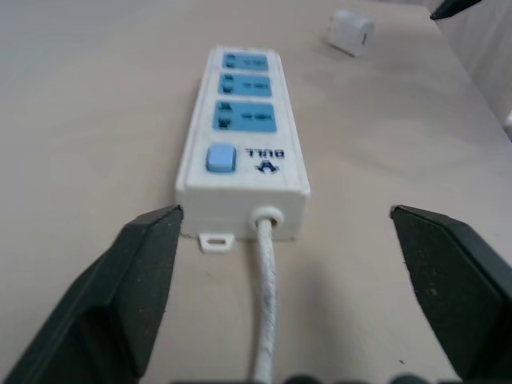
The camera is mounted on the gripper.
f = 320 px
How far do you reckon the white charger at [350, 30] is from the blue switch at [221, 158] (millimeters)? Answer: About 268 mm, straight-line.
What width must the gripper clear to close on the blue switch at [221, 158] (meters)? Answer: It measures about 0.012 m.
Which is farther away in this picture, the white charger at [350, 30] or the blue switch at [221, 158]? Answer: That would be the white charger.
